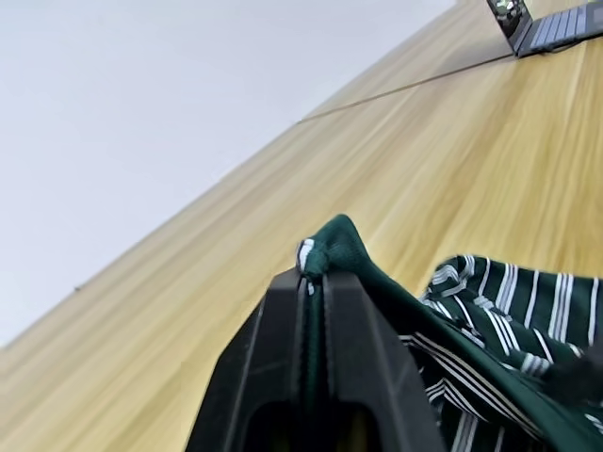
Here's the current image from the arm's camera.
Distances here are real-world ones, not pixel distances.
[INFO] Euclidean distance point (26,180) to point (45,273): 20 centimeters
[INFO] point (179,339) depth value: 37 centimeters
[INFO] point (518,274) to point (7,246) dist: 85 centimeters
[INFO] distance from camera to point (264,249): 46 centimeters
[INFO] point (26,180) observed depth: 57 centimeters
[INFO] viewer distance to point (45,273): 62 centimeters
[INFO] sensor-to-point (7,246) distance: 57 centimeters
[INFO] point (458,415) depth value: 16 centimeters
